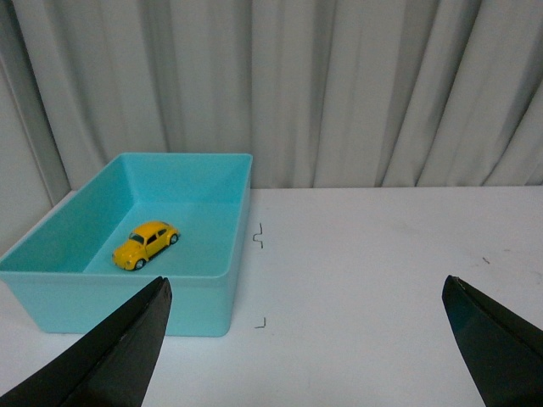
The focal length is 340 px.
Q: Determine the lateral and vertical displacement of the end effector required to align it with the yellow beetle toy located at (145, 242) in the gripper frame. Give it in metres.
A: 0.184 metres left / 0.208 metres down.
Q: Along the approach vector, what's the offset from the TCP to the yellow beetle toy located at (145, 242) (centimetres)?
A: 30.7 centimetres.
